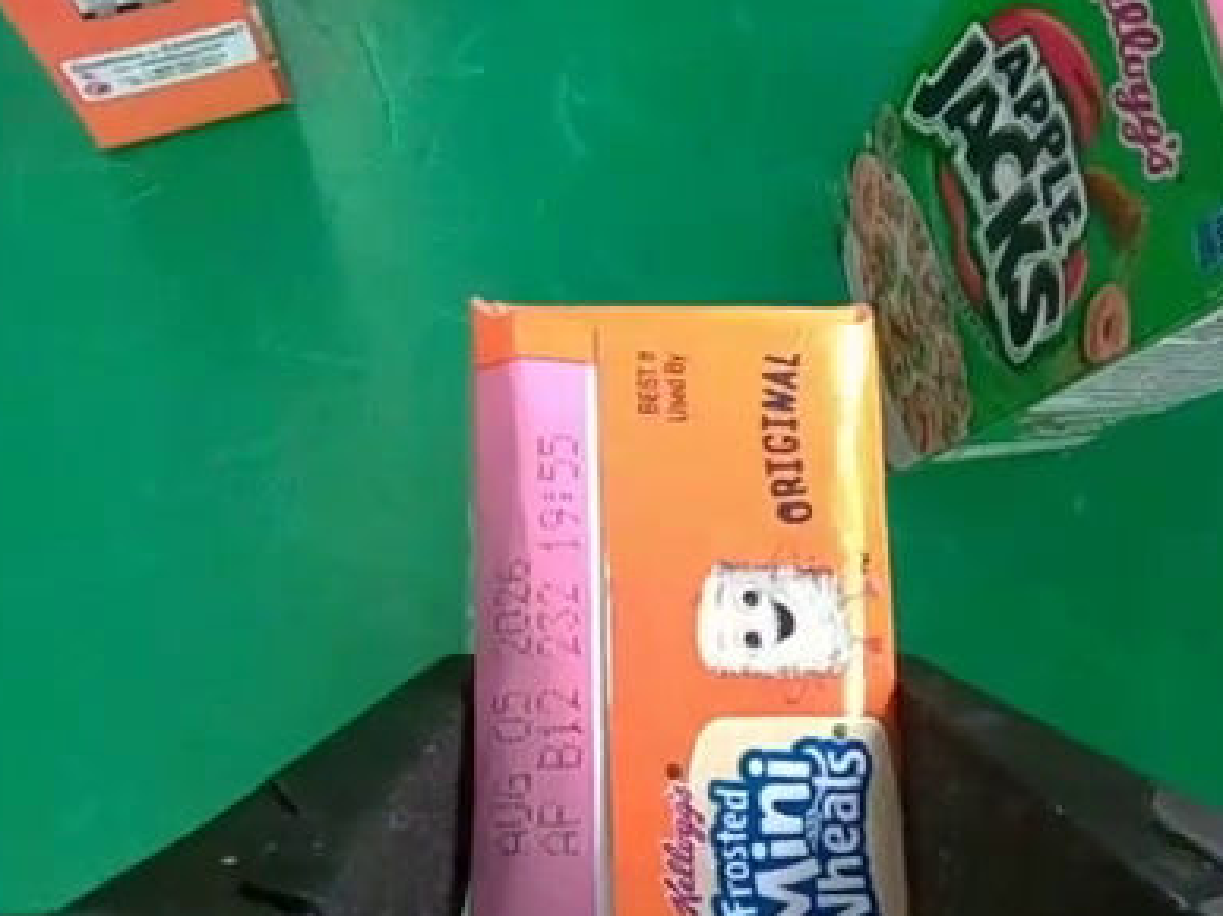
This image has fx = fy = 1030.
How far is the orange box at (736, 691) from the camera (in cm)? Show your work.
Physical size ~ 3.8 cm
Edge pixels: (475, 691), (892, 691)
Apparent size = 892 - 475 = 417 px
Depth = focal length * physical size / apparent size = 1030 * 3.8 / 417 = 9.4 cm
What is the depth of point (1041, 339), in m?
0.163
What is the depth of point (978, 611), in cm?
22.9
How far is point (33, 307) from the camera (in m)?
0.218
